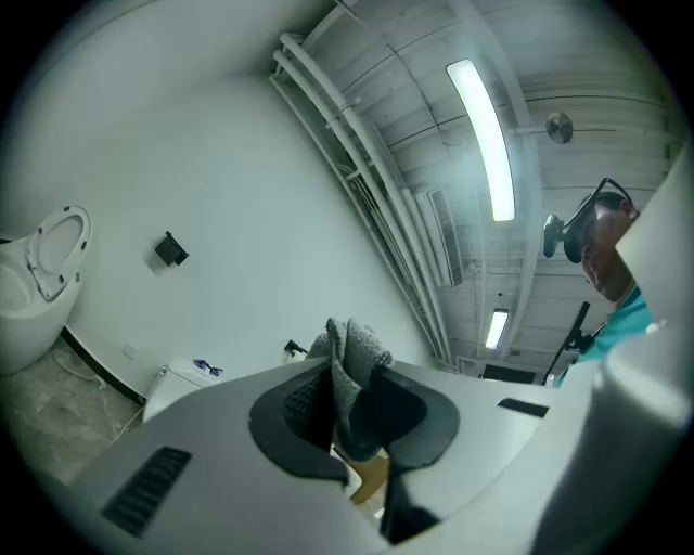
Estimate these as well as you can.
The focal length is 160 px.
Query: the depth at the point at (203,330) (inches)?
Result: about 32.1 in
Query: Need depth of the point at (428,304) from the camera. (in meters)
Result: about 2.264 m
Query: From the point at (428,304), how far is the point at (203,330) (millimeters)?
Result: about 2583 mm
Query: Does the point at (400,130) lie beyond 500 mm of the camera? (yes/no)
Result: yes
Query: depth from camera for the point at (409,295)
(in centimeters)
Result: about 235.4 cm
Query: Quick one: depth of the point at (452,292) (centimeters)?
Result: about 221.2 cm
